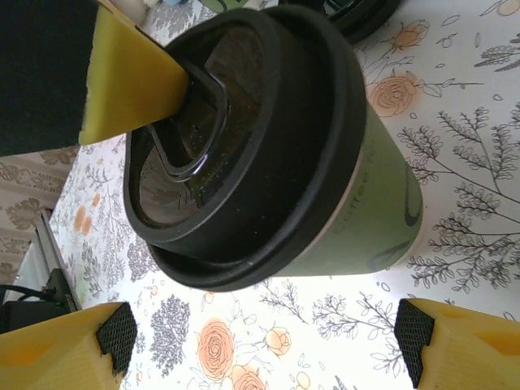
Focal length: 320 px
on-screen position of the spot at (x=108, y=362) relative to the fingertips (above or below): below
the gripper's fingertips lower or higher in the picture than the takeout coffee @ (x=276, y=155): lower
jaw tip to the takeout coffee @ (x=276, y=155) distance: 2.0 inches
